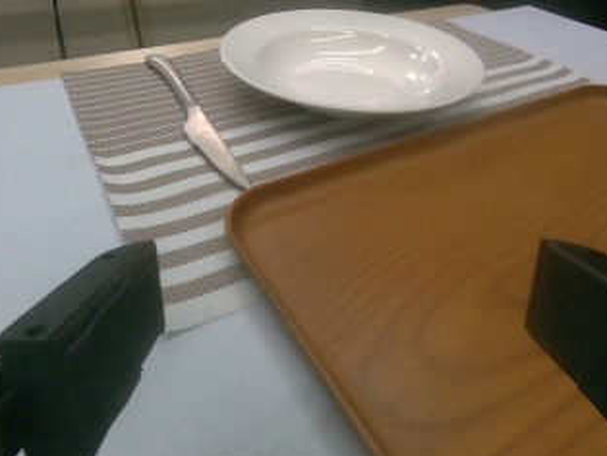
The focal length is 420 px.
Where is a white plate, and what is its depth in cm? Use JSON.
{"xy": [352, 62], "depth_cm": 38.9}
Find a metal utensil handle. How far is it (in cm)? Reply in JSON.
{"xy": [159, 62], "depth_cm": 37.4}
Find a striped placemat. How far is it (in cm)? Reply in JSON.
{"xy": [171, 196], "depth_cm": 24.6}
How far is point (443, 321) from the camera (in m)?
0.190
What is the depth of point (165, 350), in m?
0.175
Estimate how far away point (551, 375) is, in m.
0.173
